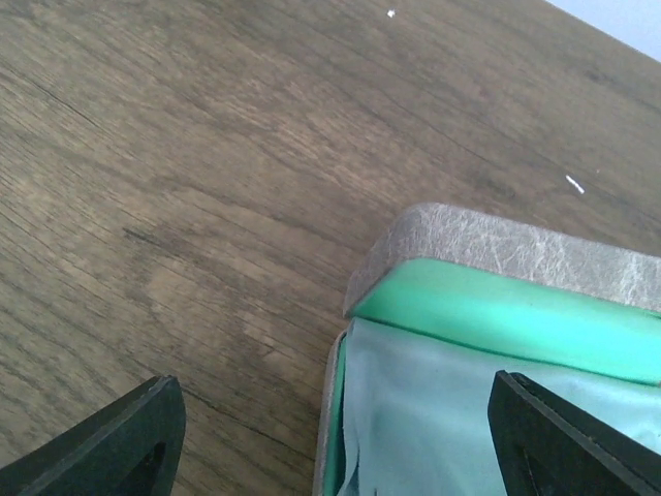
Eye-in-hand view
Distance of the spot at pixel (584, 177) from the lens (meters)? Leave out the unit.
0.260
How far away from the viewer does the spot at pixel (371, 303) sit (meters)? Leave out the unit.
0.129
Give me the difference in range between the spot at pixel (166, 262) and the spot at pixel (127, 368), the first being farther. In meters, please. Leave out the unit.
0.023
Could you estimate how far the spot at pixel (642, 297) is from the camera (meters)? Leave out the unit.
0.103
